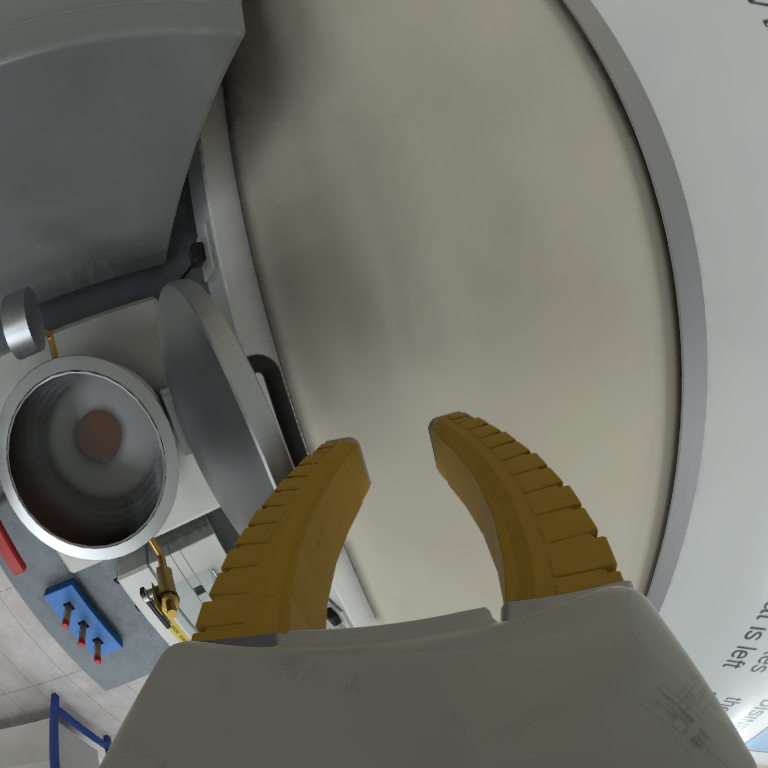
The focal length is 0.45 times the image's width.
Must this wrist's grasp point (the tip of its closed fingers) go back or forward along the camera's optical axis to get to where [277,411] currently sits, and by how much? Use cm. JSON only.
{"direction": "forward", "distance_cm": 8.0}

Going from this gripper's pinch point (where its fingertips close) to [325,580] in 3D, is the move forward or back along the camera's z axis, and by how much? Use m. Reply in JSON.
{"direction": "back", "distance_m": 0.066}

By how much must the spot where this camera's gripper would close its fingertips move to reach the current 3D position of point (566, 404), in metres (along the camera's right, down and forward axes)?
(0.113, -0.022, 0.040)

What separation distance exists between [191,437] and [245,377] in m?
0.208

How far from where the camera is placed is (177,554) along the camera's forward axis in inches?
19.92

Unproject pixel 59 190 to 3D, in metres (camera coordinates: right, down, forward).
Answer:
(-0.317, -0.189, 0.188)

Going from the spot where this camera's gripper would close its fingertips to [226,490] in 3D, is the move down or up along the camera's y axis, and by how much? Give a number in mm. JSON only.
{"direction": "down", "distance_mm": 57}

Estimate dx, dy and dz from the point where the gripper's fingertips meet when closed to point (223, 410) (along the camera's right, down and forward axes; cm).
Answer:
(-9.8, -2.0, 1.6)

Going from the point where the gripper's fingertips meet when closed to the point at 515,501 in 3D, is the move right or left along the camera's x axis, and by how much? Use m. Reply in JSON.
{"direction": "right", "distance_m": 0.027}

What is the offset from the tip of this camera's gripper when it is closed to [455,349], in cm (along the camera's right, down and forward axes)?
(4.9, -6.2, 9.9)

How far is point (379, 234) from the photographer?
0.282 m

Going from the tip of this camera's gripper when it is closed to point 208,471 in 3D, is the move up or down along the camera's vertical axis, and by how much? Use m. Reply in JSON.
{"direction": "down", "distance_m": 0.052}

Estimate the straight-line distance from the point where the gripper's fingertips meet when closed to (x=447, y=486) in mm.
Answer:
183

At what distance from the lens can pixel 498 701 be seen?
0.026 m

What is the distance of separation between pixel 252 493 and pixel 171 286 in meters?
0.148

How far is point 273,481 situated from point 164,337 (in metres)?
0.198

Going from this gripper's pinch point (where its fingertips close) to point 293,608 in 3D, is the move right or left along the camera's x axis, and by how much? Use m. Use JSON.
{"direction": "left", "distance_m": 0.029}

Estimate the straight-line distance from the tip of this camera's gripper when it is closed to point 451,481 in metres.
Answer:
0.032

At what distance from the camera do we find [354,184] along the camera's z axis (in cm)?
28.1

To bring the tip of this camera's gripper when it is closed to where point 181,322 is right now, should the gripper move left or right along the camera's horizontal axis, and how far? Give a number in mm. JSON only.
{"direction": "left", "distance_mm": 141}
